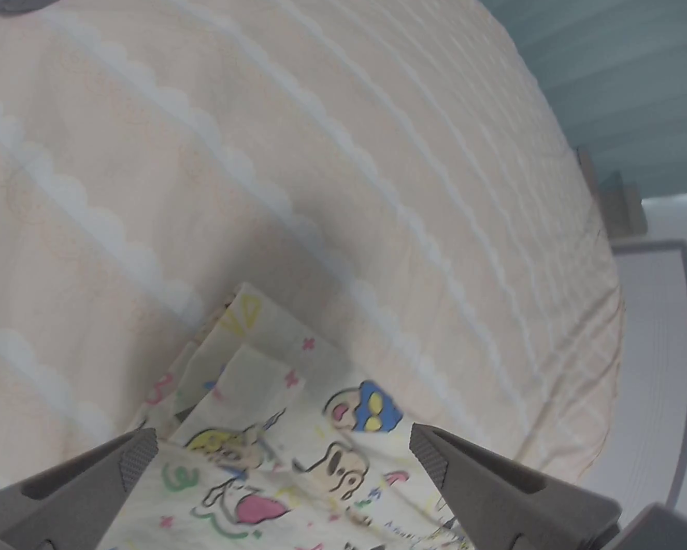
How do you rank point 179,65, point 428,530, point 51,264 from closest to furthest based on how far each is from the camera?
1. point 51,264
2. point 179,65
3. point 428,530

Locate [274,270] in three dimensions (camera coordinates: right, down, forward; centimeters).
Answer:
(-3.8, -0.3, 14.6)

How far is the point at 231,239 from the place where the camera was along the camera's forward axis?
134 mm

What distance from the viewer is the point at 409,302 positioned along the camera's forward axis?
0.205 metres

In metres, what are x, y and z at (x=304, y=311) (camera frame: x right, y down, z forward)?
(-0.022, 0.021, 0.154)

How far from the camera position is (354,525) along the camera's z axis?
0.137 meters

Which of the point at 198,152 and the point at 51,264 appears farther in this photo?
the point at 198,152

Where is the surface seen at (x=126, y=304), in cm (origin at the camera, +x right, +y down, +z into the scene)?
(-10.2, 1.3, 10.0)

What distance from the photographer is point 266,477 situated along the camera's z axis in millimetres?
112

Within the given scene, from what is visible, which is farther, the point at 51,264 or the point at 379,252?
the point at 379,252

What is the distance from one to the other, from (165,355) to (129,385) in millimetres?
24

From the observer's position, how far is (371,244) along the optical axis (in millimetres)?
189

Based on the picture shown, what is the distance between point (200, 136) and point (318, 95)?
96 millimetres

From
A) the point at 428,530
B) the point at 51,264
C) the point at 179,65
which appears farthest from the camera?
the point at 428,530

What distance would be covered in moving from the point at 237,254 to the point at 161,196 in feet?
0.167

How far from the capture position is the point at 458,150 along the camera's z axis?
279 millimetres

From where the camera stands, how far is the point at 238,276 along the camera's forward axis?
134 millimetres

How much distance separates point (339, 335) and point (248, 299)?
0.214 ft

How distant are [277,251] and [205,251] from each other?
0.040 m

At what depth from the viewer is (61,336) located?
7.9cm

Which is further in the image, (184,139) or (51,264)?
(184,139)

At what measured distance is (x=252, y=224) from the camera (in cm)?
14.1

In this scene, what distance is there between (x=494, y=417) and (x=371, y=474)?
0.734ft
